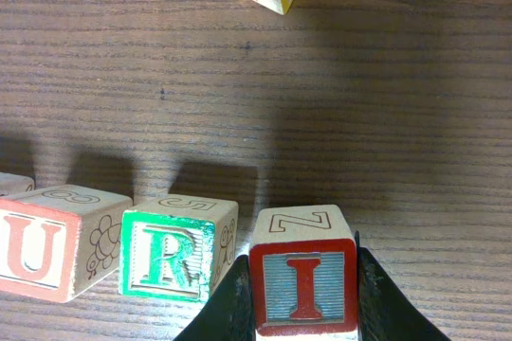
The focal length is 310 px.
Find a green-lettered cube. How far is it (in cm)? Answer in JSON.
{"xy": [179, 227], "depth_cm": 9.4}
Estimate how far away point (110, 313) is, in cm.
13.0
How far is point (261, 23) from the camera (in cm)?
11.7
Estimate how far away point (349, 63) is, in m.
0.117
